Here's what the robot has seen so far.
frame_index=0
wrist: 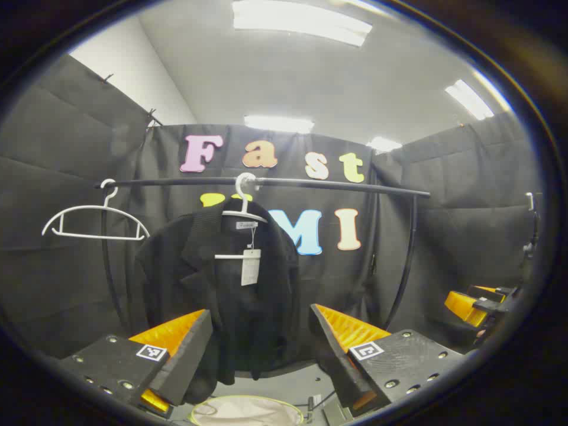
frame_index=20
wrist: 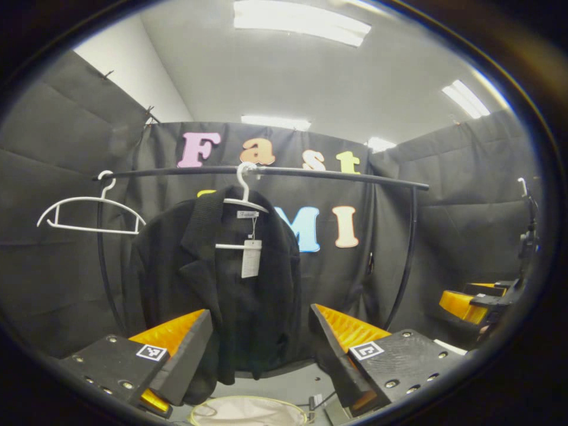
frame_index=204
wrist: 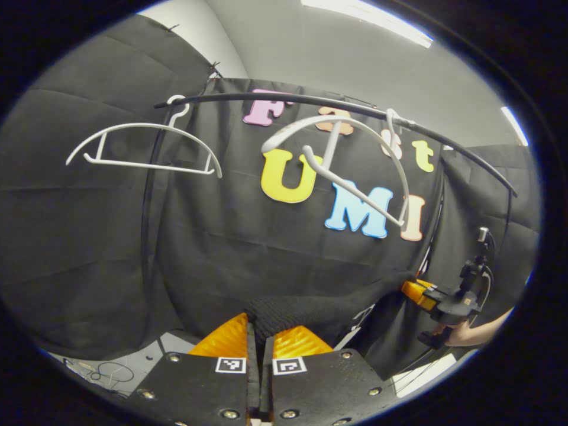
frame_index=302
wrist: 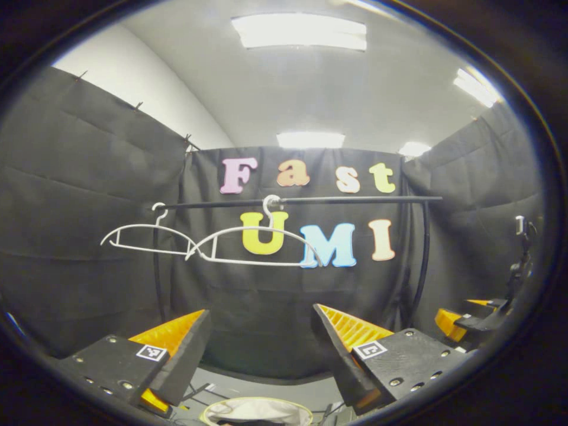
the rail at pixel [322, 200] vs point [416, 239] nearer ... the rail at pixel [322, 200]
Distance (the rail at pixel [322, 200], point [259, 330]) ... 104.3 centimetres
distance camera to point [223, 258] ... 117.3 centimetres
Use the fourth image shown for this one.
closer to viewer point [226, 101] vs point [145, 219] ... point [145, 219]
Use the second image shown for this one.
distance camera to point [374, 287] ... 108.9 centimetres
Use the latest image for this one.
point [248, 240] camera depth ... 120.9 centimetres
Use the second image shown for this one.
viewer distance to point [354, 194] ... 126.4 centimetres
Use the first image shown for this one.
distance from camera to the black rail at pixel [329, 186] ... 39.6 centimetres
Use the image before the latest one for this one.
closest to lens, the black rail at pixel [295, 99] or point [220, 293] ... the black rail at pixel [295, 99]
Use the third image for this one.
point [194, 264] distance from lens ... 89.8 centimetres
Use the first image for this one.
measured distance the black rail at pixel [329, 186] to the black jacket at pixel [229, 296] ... 34.2 centimetres
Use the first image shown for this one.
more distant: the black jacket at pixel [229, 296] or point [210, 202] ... point [210, 202]
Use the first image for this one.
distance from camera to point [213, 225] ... 29.0 centimetres
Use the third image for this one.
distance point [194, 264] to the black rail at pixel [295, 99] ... 97.0 centimetres
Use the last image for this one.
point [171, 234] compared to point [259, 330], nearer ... point [259, 330]
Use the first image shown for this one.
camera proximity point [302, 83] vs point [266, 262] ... point [266, 262]
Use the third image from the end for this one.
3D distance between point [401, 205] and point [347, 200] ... 38.1 centimetres
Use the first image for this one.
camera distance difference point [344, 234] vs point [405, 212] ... 19.4 centimetres
